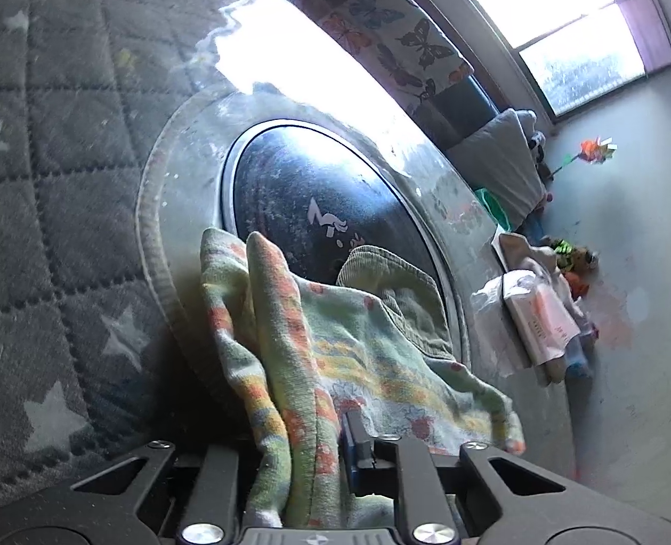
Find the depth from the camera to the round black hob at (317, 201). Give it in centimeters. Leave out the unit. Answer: 27.3
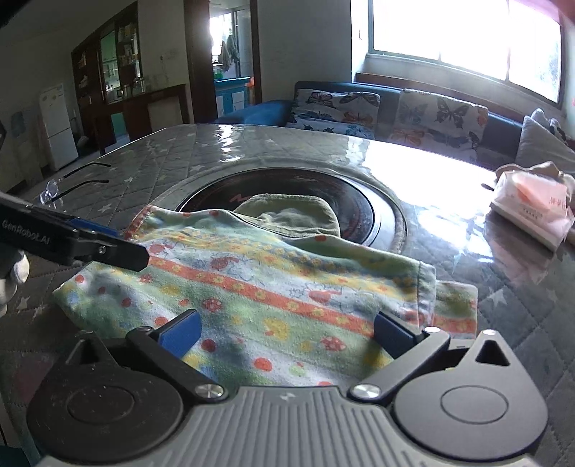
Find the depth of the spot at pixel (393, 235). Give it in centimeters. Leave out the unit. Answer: 25.0
